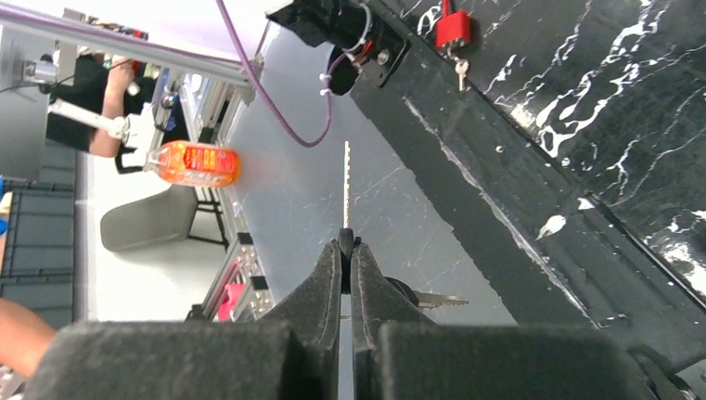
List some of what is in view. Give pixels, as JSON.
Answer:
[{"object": "key", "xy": [346, 187]}]

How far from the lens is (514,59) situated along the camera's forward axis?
37.9 centimetres

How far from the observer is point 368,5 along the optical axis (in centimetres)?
56.4

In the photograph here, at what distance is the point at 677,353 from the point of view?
0.271 m

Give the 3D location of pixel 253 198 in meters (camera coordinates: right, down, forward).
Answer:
(-0.202, -0.004, 0.821)

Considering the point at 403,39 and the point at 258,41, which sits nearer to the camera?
the point at 403,39

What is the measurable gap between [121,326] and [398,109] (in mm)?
489

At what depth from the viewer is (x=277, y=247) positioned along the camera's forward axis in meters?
0.726

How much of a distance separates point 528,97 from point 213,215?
104.84 inches

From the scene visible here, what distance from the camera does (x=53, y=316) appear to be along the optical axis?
1.853 m

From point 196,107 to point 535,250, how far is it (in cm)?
96.0

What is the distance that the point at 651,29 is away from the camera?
0.293 m

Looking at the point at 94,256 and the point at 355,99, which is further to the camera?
the point at 94,256

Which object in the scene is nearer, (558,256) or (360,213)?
(558,256)

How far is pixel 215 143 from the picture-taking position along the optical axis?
102.7 cm

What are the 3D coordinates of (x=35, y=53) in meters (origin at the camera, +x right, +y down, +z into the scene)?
(-0.646, -0.298, 0.808)

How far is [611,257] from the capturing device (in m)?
0.306

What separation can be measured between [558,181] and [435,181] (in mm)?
134
